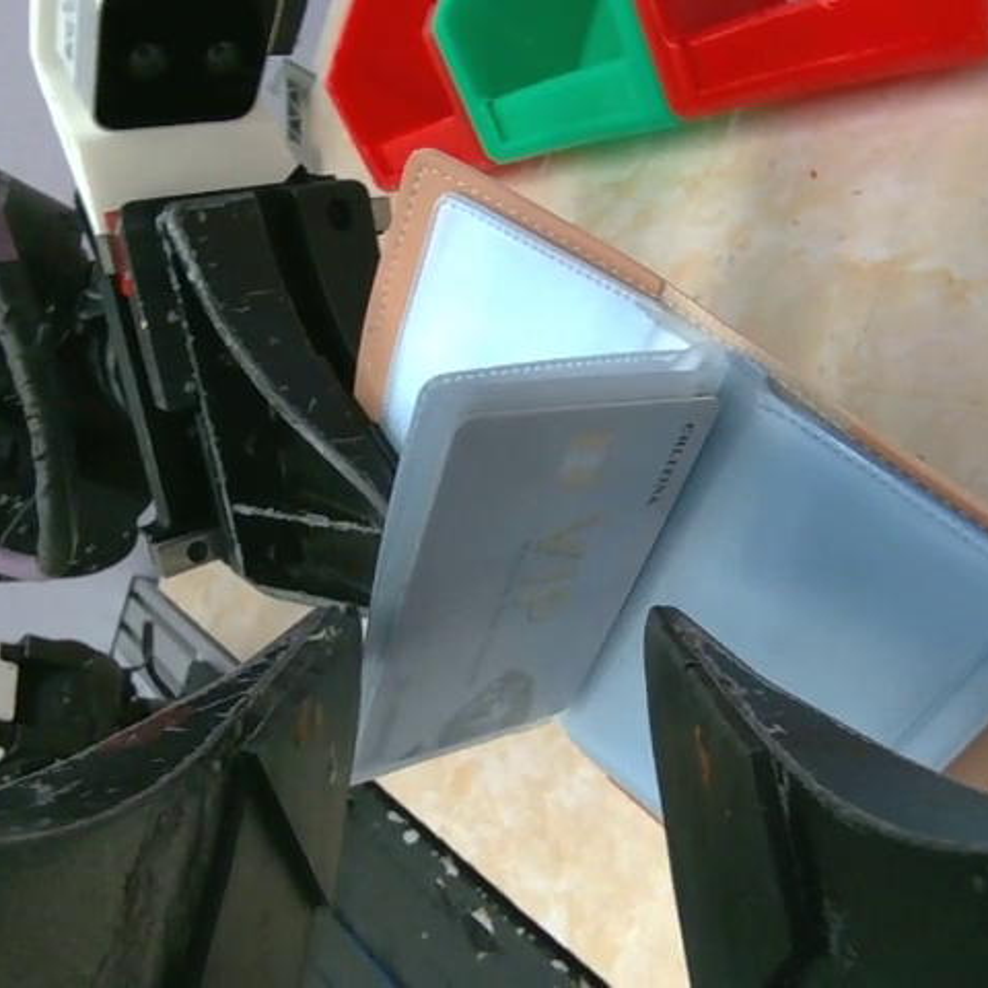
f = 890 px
Can you tell me if the credit card is right or left of the red bin @ <748, 52> in this shot?
=> Left
would the red bin @ <748, 52> travel farther from the camera or closer to it on its way to the credit card?
=> Closer
In the image, is the red bin @ <748, 52> down or up with respect to the credit card?
=> Up
